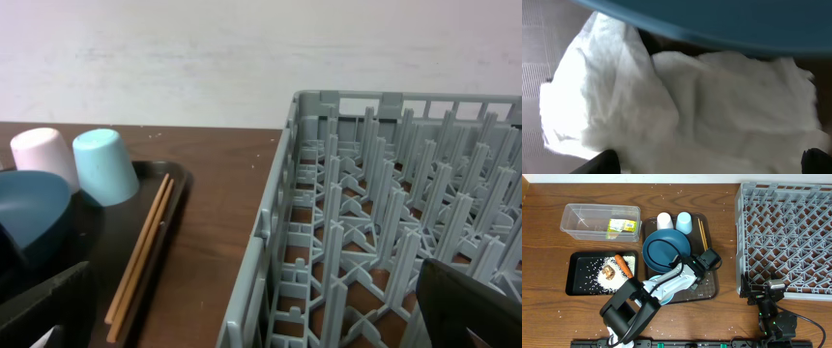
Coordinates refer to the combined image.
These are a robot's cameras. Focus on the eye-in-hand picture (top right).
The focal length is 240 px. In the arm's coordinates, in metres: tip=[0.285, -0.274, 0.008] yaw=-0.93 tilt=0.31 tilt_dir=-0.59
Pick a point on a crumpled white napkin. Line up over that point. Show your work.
Crumpled white napkin: at (695, 115)
Going straight down, the gripper lands at: (708, 161)
Offset right in the picture ≈ -0.004 m
Offset up in the picture ≈ 0.019 m
Picture right, in the arm's axes = (cos(yaw), sin(yaw)) = (cos(-0.93), sin(-0.93)) = (0.598, -0.802)
Picture up, in the arm's axes = (-sin(yaw), cos(yaw)) = (0.802, 0.598)
Move = offset right × picture right + offset up × picture up = -0.004 × (0.598, -0.802) + 0.019 × (0.802, 0.598) = (0.013, 0.015) m
Goal = tip + move = (0.285, -0.274) + (0.013, 0.015) = (0.298, -0.259) m
Length of the move = √(0.013² + 0.015²) = 0.01985 m
Lined up already (within 0.02 m)? 0.01985 < 0.02, so yes
